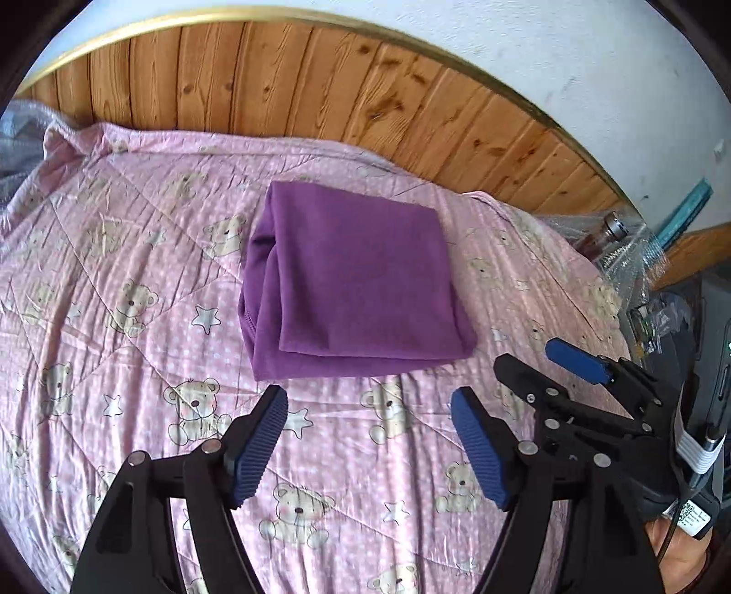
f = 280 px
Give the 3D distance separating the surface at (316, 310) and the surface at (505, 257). ~36.1 cm
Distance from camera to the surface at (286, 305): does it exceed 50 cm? no
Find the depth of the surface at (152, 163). ~26.1 cm
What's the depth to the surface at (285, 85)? ~27.1 cm
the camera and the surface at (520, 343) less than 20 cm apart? no
